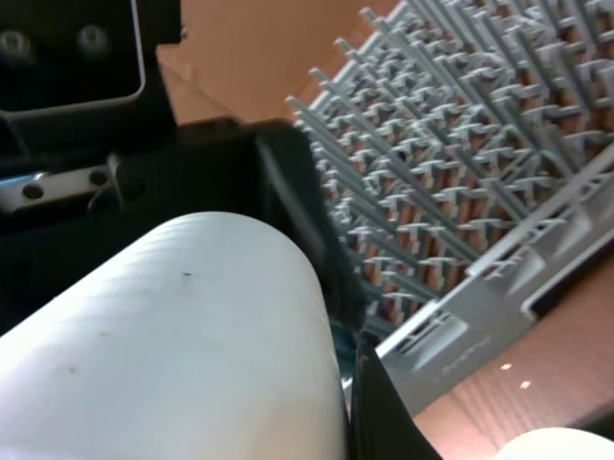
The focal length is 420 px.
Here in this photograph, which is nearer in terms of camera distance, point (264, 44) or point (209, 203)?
point (209, 203)

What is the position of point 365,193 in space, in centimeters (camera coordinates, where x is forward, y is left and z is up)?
(49.8, -7.1, 4.4)

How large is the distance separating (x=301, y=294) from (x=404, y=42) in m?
0.56

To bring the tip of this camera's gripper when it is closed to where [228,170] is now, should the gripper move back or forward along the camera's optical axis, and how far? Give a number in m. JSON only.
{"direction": "forward", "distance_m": 0.061}

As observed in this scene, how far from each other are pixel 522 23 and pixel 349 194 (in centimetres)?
26.9

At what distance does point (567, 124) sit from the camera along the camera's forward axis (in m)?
0.35

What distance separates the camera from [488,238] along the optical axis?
0.37 metres

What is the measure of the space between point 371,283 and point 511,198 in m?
0.17

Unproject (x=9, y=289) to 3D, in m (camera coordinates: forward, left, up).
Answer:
(0.139, 0.095, -0.019)

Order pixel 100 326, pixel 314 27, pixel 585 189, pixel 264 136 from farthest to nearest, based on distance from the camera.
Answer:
1. pixel 314 27
2. pixel 585 189
3. pixel 264 136
4. pixel 100 326

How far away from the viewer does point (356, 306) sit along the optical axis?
0.12m

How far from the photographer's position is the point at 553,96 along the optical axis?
1.238 ft

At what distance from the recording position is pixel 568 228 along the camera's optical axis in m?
0.27

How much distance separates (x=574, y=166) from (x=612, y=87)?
74mm

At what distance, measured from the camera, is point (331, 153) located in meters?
0.56

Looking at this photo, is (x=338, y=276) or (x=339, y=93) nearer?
(x=338, y=276)

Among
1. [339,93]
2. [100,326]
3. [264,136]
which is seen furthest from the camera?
[339,93]

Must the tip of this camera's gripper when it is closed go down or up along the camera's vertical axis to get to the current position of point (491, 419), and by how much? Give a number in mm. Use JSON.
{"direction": "down", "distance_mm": 114}

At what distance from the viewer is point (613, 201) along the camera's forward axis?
257mm

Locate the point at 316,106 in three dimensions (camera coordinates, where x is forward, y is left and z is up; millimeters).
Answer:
(641, -16, 191)

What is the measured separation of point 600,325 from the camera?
284mm

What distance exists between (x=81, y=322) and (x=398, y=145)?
474mm

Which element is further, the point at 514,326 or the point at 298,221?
the point at 514,326

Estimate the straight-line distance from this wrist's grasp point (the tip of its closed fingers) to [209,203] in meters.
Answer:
0.09

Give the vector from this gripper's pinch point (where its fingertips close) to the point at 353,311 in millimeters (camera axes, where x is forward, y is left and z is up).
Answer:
(26, -7, 11)

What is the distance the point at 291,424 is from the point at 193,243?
0.05 meters

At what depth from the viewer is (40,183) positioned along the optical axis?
0.461 feet
